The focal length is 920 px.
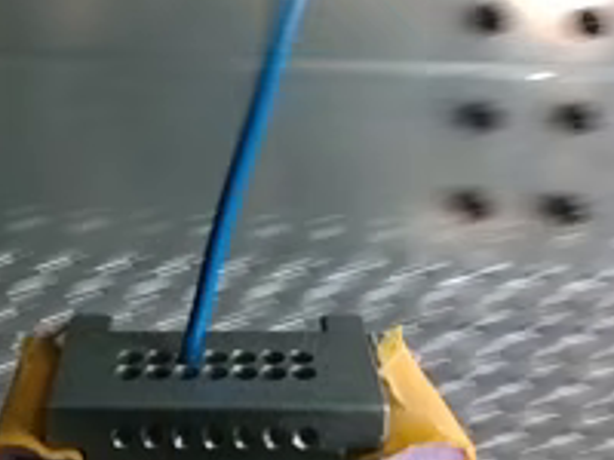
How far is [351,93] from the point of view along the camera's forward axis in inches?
11.65

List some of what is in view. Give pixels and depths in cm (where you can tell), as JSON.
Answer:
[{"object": "grey connector", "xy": [219, 369], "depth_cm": 11.4}, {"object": "blue cable", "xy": [265, 108]}]

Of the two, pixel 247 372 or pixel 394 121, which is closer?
pixel 247 372

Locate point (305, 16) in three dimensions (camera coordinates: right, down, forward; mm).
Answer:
(-1, -65, 286)

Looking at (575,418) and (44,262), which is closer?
(44,262)

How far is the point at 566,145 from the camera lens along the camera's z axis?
0.309 m

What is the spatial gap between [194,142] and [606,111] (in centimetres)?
13.0

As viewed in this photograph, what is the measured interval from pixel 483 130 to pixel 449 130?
0.011 meters

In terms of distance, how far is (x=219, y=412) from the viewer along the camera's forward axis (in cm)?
10.7

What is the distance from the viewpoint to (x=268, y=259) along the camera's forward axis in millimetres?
311

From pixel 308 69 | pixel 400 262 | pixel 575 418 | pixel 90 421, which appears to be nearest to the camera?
pixel 90 421

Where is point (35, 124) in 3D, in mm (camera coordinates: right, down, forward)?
(-86, -34, 287)

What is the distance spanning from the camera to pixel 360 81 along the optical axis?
29.5 cm

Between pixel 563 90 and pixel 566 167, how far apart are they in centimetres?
2.5

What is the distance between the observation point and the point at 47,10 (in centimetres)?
27.7

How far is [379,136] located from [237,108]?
4.6cm

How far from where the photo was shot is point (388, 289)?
319 millimetres

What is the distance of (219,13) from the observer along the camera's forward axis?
28.3cm
